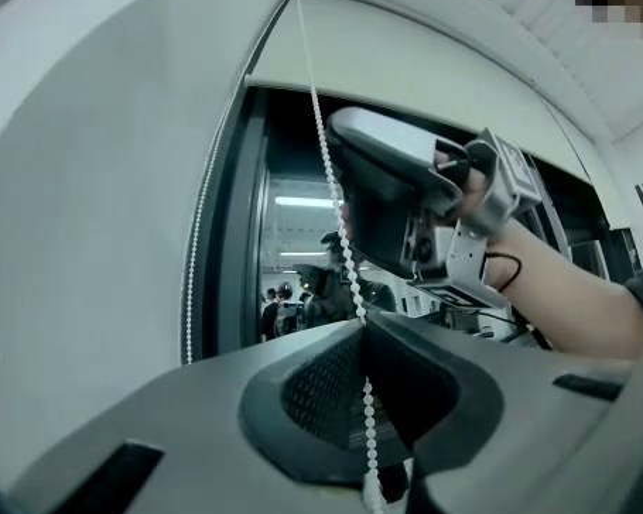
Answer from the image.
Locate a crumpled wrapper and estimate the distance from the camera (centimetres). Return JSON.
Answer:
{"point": null, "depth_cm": null}
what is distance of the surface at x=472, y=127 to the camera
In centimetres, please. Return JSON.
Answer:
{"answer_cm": 39.4}
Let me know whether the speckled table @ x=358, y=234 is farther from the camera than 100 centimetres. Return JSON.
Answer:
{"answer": null}
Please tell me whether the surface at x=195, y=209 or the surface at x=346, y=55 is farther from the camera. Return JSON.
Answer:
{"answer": "surface at x=346, y=55"}
